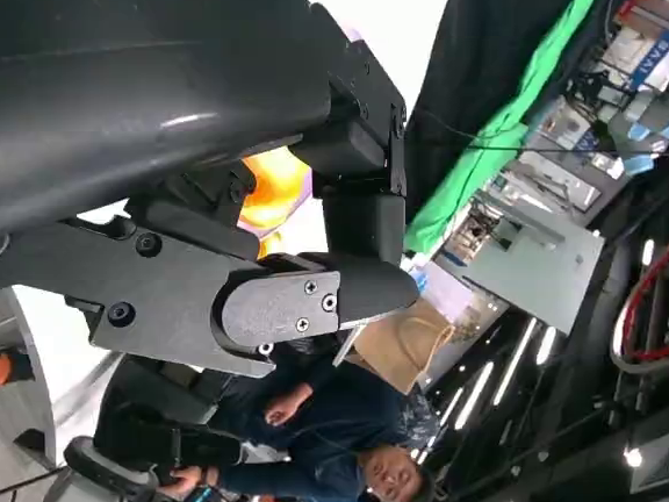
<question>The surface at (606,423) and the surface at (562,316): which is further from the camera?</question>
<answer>surface at (606,423)</answer>
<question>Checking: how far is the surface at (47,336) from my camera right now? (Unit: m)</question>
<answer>0.29</answer>
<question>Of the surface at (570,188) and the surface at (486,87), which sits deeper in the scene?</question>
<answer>surface at (570,188)</answer>
